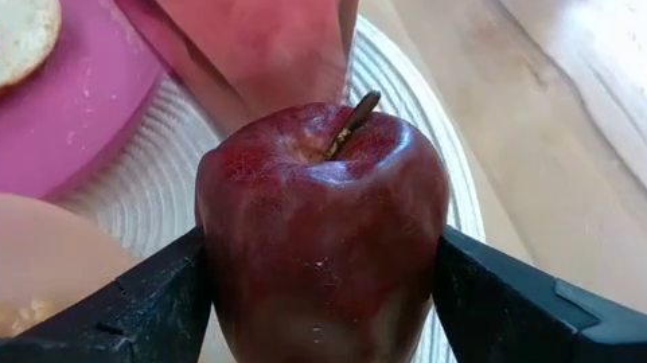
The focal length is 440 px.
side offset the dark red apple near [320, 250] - 0.5 centimetres to the left.
